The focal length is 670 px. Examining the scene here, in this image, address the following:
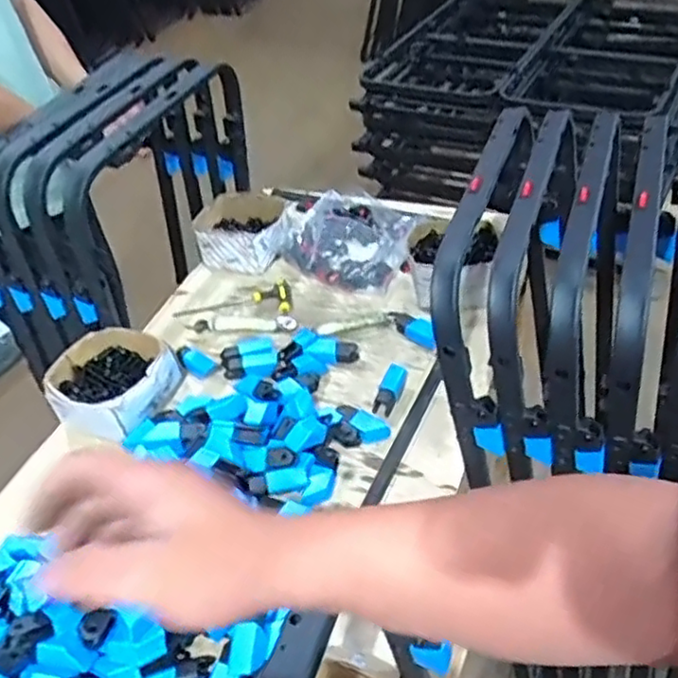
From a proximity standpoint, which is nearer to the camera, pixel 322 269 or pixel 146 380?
pixel 146 380

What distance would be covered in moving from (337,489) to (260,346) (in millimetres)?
305

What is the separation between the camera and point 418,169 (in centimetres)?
269.0

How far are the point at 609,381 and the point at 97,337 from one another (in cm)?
77.6

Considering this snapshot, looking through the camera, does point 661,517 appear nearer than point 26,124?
Yes

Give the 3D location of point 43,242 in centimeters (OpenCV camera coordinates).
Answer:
(-45.4, -14.5, 108.9)

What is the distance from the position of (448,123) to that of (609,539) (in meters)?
2.291

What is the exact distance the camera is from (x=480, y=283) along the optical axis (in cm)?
109.0

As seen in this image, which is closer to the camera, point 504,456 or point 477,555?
point 477,555

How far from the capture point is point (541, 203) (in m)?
1.113

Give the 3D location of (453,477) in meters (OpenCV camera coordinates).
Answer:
(0.154, 0.187, 0.880)

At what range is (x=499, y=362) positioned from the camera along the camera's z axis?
2.443 ft

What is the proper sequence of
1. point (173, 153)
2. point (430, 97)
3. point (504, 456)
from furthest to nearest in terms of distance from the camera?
point (430, 97)
point (173, 153)
point (504, 456)

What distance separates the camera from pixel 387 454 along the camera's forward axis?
92.7 cm

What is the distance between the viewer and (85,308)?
3.701 ft

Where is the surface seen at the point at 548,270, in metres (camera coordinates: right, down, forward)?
(0.391, -0.126, 1.234)

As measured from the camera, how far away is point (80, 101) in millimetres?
1231

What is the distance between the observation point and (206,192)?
5.185 ft

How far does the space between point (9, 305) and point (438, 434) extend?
787mm

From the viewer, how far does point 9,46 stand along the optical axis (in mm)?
1462

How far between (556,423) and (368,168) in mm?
2119

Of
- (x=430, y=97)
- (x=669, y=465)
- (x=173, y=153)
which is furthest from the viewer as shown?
(x=430, y=97)

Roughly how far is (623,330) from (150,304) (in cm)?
161.5
